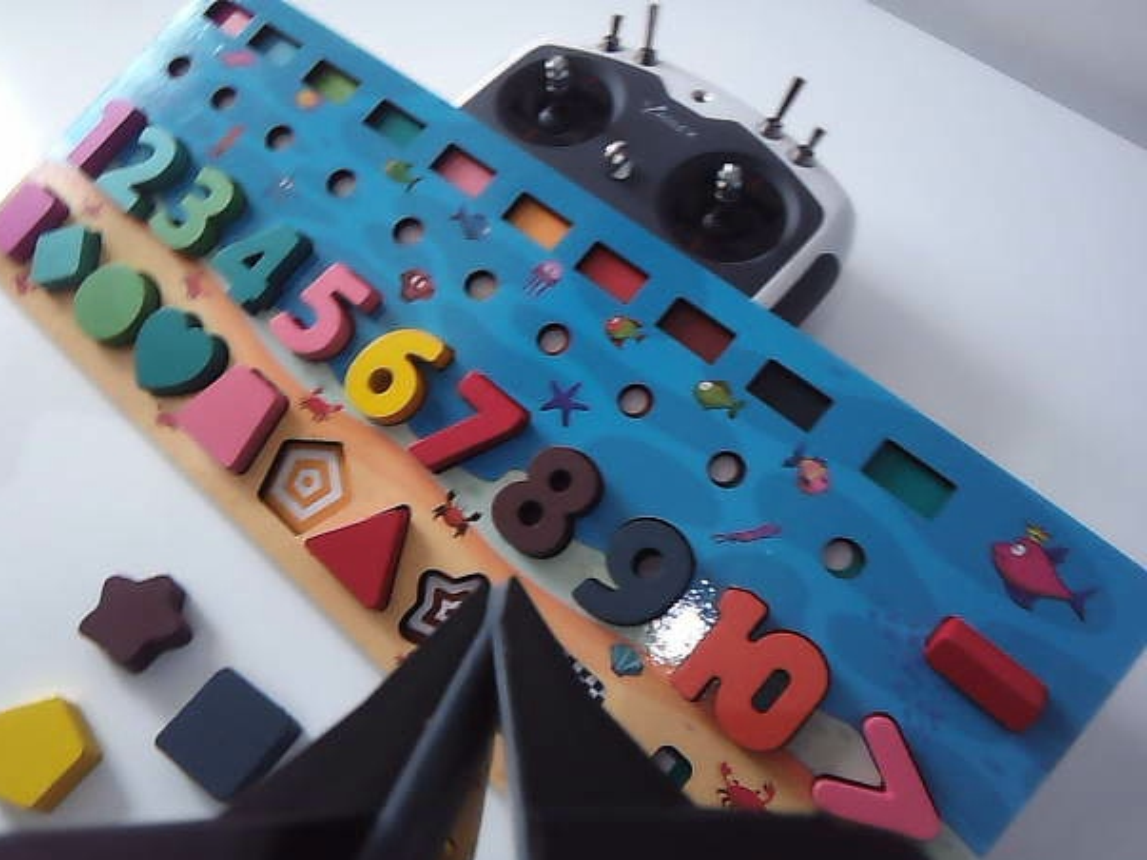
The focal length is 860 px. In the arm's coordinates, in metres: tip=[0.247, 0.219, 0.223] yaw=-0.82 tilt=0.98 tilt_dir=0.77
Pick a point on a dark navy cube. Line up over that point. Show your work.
Dark navy cube: pixel (227, 737)
Going straight down, the gripper lands at: (499, 804)
Offset right in the picture ≈ -0.087 m
Offset up in the picture ≈ 0.013 m
Picture right, in the arm's axes = (cos(yaw), sin(yaw)) = (cos(-0.82), sin(-0.82)) = (0.682, -0.731)
Picture up, in the arm's axes = (-sin(yaw), cos(yaw)) = (0.731, 0.682)
Move = offset right · picture right + offset up · picture up = -0.087 · (0.682, -0.731) + 0.013 · (0.731, 0.682) = (-0.050, 0.072) m
Goal = tip + move = (0.247, 0.219) + (-0.050, 0.072) = (0.197, 0.291) m
Length of the move = √((-0.050)² + 0.072²) = 0.088 m
Lined up before moving (within 0.02 m)? 0.088 ≥ 0.02, so no
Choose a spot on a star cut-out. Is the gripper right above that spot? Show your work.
Star cut-out: pixel (134, 623)
Going straight down, the gripper lands at: (499, 804)
Offset right in the picture ≈ -0.128 m
Offset up in the picture ≈ 0.049 m
Picture right, in the arm's axes = (cos(yaw), sin(yaw)) = (cos(-0.82), sin(-0.82)) = (0.682, -0.731)
Picture up, in the arm's axes = (-sin(yaw), cos(yaw)) = (0.731, 0.682)
Move = offset right · picture right + offset up · picture up = -0.128 · (0.682, -0.731) + 0.049 · (0.731, 0.682) = (-0.051, 0.127) m
Goal = tip + move = (0.247, 0.219) + (-0.051, 0.127) = (0.196, 0.346) m
Length of the move = √((-0.051)² + 0.127²) = 0.137 m
Lined up (within 0.02 m)? 0.137 ≥ 0.02, so no
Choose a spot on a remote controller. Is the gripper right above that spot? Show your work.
Remote controller: pixel (710, 172)
Going straight down, the gripper lands at: (499, 804)
Offset right in the picture ≈ 0.065 m
Offset up in the picture ≈ 0.227 m
Picture right, in the arm's axes = (cos(yaw), sin(yaw)) = (cos(-0.82), sin(-0.82)) = (0.682, -0.731)
Picture up, in the arm's axes = (-sin(yaw), cos(yaw)) = (0.731, 0.682)
Move = offset right · picture right + offset up · picture up = 0.065 · (0.682, -0.731) + 0.227 · (0.731, 0.682) = (0.210, 0.107) m
Goal = tip + move = (0.247, 0.219) + (0.210, 0.107) = (0.457, 0.326) m
Length of the move = √(0.210² + 0.107²) = 0.236 m
Lined up (within 0.02 m)? 0.236 ≥ 0.02, so no
